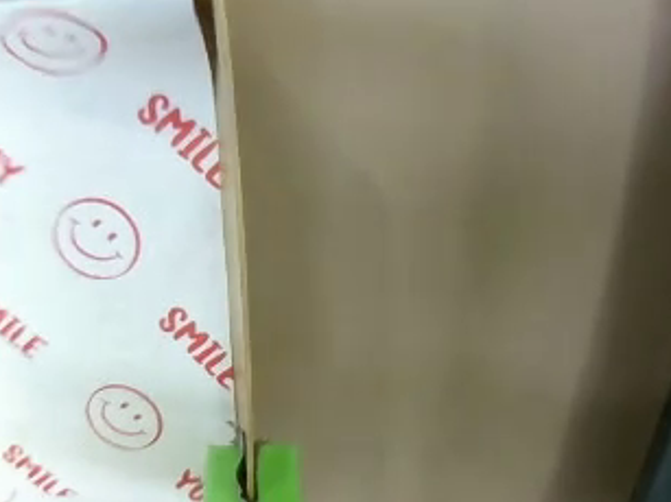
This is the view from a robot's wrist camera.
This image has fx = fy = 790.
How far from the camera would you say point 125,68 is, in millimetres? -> About 131mm
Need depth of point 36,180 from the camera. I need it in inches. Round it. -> About 6in
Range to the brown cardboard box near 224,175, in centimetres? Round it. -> About 14cm
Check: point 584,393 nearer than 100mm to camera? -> No
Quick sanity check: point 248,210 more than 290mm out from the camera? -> No
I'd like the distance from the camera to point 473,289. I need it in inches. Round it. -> About 6in
